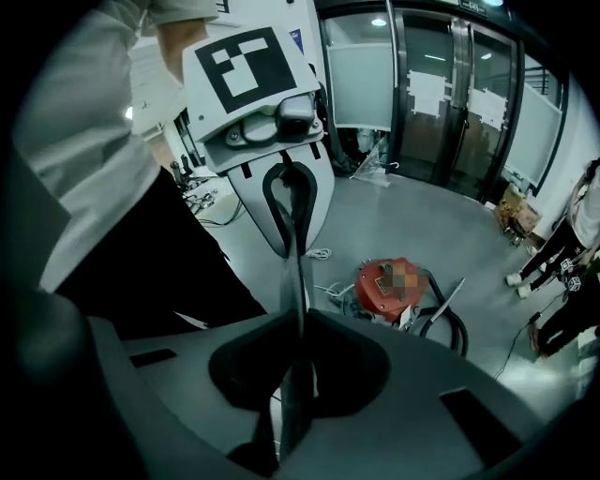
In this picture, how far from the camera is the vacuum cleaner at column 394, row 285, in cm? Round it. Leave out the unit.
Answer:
42
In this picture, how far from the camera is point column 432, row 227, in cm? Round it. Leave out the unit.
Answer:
110
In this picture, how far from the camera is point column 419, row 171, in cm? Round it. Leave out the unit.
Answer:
166
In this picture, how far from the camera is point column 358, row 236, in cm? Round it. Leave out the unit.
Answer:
117
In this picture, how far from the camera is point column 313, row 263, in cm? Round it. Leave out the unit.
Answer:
105
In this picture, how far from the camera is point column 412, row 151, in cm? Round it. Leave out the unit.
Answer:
154
